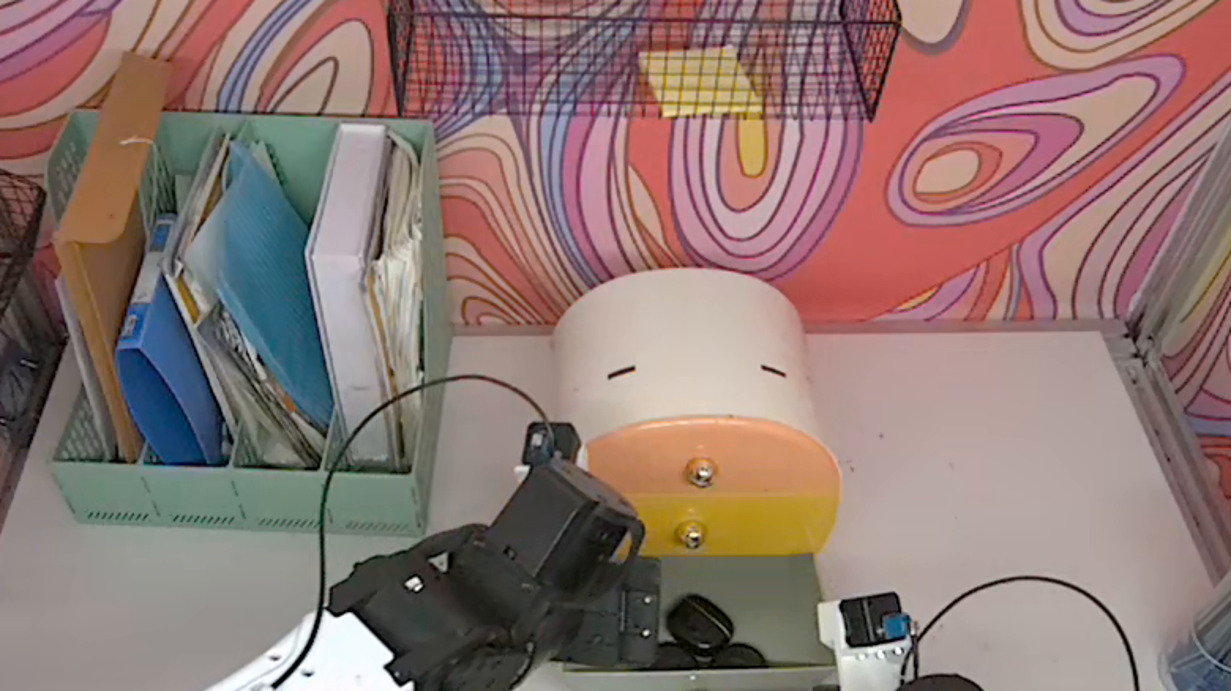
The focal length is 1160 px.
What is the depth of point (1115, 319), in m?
1.27
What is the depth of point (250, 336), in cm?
94.7
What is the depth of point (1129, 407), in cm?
117.2
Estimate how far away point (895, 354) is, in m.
1.24
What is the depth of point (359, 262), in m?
0.91
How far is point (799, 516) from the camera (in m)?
0.91
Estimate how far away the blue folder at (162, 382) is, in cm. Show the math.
Edges: (134, 297), (191, 468)
Physical size ~ 15.7 cm
Apparent size = sqrt((191 - 134)**2 + (468 - 297)**2) = 180 px
Distance from the camera = focal length * physical size / apparent size = 1160 * 15.7 / 180 = 101.2 cm
